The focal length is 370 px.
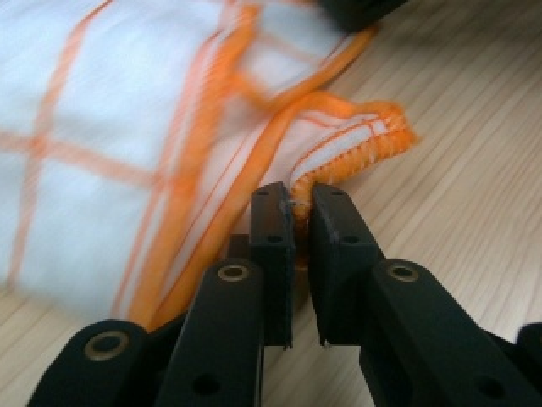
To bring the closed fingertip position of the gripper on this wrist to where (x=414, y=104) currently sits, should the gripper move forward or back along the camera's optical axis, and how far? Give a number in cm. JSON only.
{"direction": "forward", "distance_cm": 3.1}

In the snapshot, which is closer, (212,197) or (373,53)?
(212,197)

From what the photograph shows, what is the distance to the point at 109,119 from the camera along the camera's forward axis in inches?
3.88

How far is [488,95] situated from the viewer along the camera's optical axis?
5.73 inches

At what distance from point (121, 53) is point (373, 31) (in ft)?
0.36

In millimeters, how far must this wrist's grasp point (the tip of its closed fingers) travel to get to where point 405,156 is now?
52

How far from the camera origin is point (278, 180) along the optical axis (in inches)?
4.26

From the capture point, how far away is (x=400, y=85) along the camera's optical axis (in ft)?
0.49

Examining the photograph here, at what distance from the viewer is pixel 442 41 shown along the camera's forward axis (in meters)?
0.16

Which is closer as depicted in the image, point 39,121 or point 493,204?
point 39,121

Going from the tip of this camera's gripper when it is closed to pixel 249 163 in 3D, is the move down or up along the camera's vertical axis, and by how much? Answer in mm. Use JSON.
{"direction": "up", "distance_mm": 19}

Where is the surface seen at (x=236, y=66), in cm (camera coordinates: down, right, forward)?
(-4.0, -1.0, 10.8)

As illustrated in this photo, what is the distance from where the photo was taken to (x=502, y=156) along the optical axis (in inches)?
5.20

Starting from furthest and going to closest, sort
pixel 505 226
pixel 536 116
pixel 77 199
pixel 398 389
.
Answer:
pixel 536 116, pixel 505 226, pixel 77 199, pixel 398 389

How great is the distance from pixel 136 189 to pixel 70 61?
0.149ft

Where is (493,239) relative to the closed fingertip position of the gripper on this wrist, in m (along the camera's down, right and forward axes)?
(0.004, 0.064, 0.004)

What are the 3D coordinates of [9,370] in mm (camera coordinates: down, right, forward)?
(48, -75, 103)

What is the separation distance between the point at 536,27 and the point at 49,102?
0.639 ft

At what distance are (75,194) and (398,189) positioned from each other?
0.10m

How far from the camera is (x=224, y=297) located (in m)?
0.07

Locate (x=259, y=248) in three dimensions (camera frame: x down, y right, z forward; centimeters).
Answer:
(0.9, -0.2, 7.6)

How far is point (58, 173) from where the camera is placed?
0.10 meters

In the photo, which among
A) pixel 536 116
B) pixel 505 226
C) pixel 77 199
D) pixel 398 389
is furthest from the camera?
pixel 536 116

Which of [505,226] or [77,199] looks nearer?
[77,199]

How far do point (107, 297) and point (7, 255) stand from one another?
0.103ft

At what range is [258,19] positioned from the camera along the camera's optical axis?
14.1 cm
